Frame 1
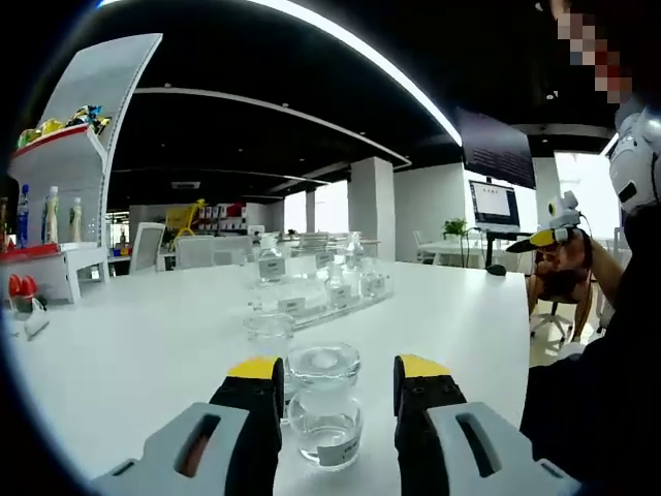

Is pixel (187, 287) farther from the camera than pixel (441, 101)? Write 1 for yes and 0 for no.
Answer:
0
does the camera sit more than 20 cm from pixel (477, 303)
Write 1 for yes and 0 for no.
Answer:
1
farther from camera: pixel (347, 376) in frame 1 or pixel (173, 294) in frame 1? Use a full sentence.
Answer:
Measured from the camera, the farther of pixel (347, 376) in frame 1 and pixel (173, 294) in frame 1 is pixel (173, 294) in frame 1.
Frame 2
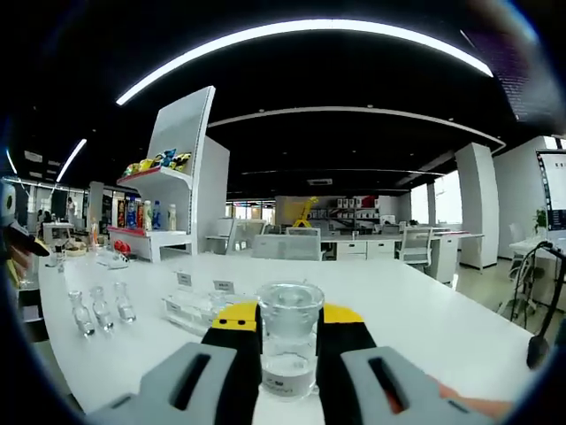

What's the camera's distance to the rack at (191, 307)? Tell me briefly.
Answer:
The rack at (191, 307) is at a depth of 33.0 cm.
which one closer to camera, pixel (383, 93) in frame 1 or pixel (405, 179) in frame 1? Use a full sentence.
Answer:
Looking at pixel (383, 93) in frame 1 and pixel (405, 179) in frame 1, the camera sits closer to pixel (383, 93) in frame 1.
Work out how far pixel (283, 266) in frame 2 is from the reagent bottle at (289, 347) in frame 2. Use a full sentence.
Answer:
In the real scene, pixel (283, 266) in frame 2 and the reagent bottle at (289, 347) in frame 2 are separated by 89.8 cm, point to point.
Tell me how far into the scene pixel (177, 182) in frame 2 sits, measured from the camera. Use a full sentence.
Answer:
From the look of it, pixel (177, 182) in frame 2 is 109.8 cm from the camera.
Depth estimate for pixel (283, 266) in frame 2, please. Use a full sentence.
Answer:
From the lens, pixel (283, 266) in frame 2 is about 96.5 cm away.
